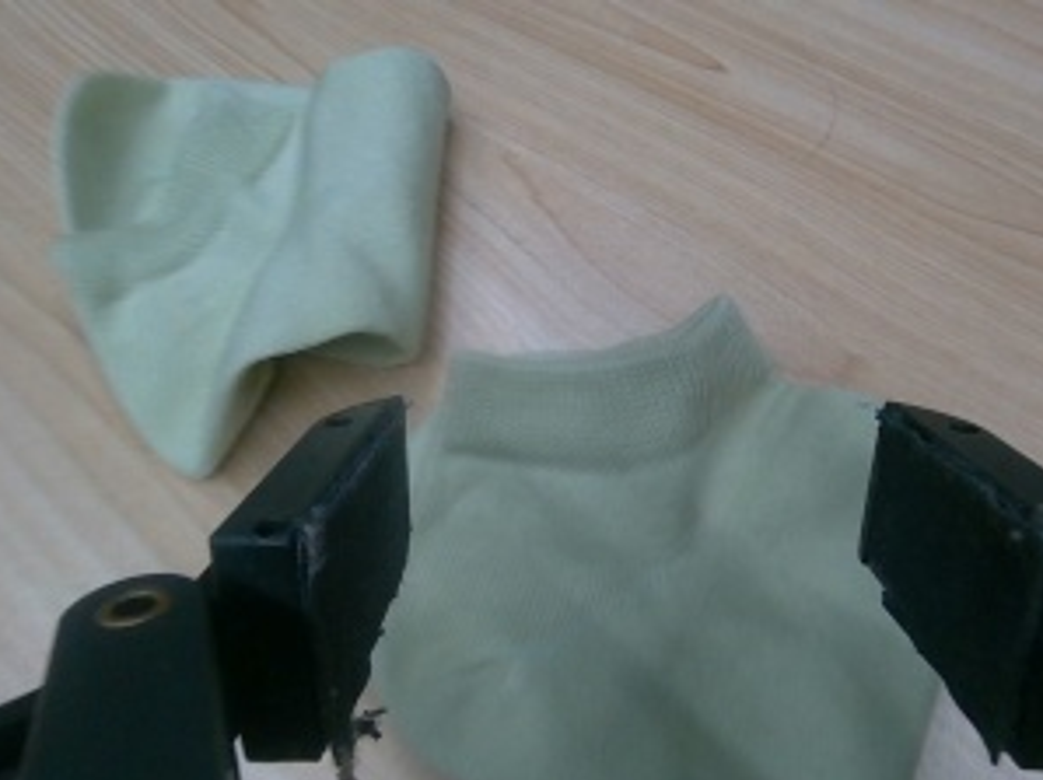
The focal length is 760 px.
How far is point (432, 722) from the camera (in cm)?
12.8
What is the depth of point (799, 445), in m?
0.148
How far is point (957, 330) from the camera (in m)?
0.159
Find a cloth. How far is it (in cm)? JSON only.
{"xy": [250, 187], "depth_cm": 17.9}
